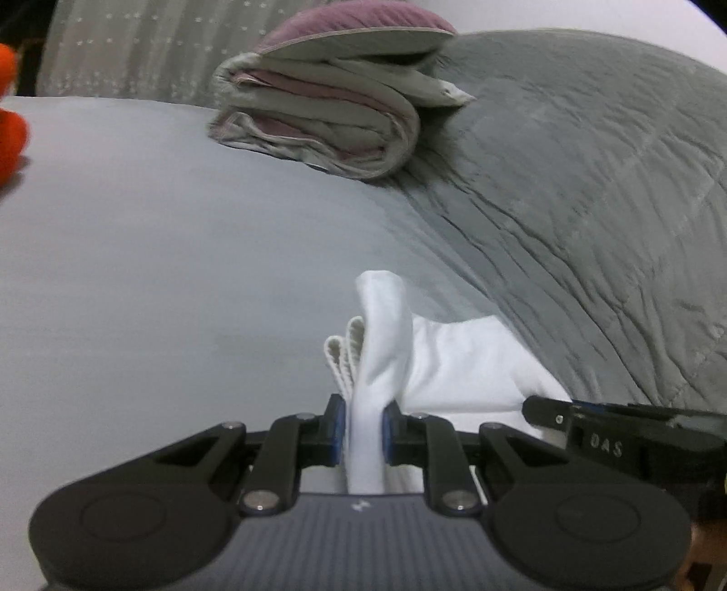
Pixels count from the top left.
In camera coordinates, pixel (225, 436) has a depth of 8.4 centimetres.
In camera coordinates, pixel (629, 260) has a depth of 33.4 centimetres.
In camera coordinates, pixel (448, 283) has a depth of 44.8 centimetres.
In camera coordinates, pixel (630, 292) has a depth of 32.6 centimetres.
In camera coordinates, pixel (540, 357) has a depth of 36.7 centimetres.
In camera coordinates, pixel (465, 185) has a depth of 64.6 centimetres.
